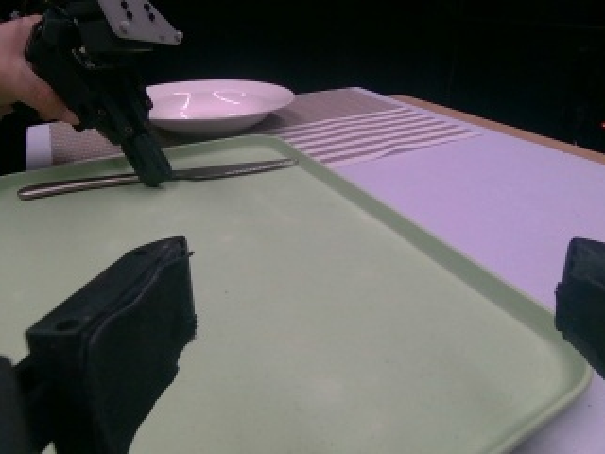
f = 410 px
Q1. How far off is the surface at x=418, y=303 from whoever took this picture (cm)?
A1. 22.2 centimetres

Q2. The surface at x=10, y=280 — depth (cm)?
A2. 25.3 centimetres

Q3. What's the camera depth reading for the surface at x=135, y=269 (cm)?
A3. 7.7 centimetres

Q4. So how far is the surface at x=418, y=303 from the surface at x=99, y=176 (cm)?
A4. 30.7 centimetres

Q5. I'm trying to tell which is farther from the camera, the surface at x=244, y=360 or the surface at x=104, y=176.
A5. the surface at x=104, y=176

Q6. I want the one farther from the camera, the surface at x=498, y=229 or the surface at x=99, y=176.
A6. the surface at x=99, y=176

Q7. how far the surface at x=10, y=280 from the surface at x=498, y=229
[cm]
A7. 31.9 centimetres

